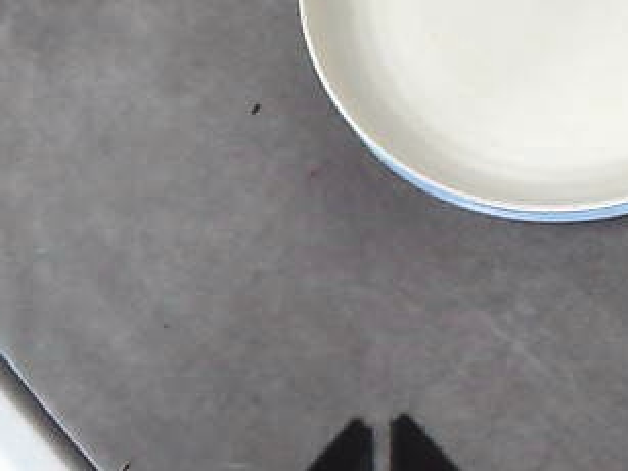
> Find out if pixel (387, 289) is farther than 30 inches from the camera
No
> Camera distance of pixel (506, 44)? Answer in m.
0.354 meters
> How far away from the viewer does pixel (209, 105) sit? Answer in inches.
16.0 inches
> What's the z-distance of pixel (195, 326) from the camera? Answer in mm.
378 millimeters
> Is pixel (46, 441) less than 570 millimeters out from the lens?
Yes
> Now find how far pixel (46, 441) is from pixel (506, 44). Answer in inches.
9.7 inches
